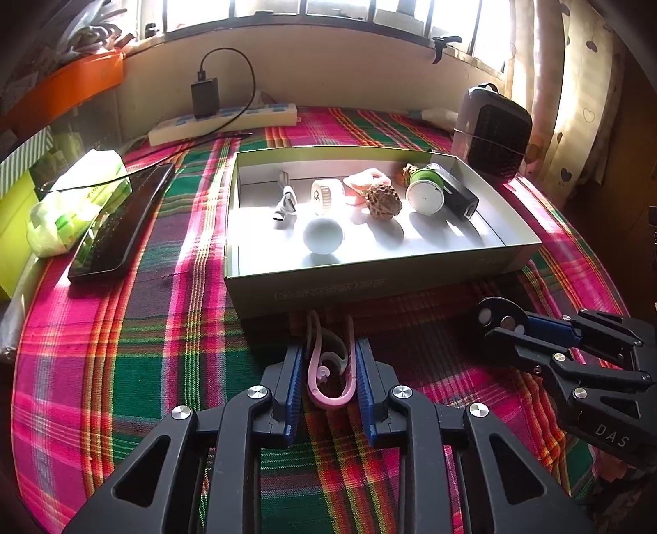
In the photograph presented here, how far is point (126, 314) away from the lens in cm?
12.7

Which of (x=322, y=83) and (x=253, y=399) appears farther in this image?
(x=322, y=83)

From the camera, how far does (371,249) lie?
177 millimetres

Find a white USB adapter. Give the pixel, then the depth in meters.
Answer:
(284, 206), 0.184 meters

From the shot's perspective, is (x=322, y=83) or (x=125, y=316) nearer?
(x=125, y=316)

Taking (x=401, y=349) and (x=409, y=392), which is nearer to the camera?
(x=409, y=392)

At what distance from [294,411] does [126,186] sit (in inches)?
12.20

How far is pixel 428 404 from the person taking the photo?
7.0 centimetres

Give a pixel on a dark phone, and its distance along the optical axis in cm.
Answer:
[119,226], 16.1 cm

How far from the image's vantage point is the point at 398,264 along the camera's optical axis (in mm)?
127

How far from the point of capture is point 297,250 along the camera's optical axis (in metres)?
0.170

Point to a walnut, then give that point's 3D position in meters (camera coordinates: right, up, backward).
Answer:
(383,199), at (0.041, 0.060, -0.181)

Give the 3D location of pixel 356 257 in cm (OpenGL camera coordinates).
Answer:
(1.9, 1.5, -17.1)

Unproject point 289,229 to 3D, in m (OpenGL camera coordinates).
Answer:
(-0.029, 0.036, -0.181)

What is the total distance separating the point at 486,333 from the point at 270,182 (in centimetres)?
21.3

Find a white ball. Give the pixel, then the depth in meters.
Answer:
[323, 235], 0.156 meters

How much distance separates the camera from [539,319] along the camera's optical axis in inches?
4.59

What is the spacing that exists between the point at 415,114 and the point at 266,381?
0.560m

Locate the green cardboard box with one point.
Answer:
(370,284)

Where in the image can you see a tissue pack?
(78, 197)

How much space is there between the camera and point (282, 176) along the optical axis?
20.8cm

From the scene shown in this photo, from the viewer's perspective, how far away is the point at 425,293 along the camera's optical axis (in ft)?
0.518

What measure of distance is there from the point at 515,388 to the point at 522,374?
0.014 m
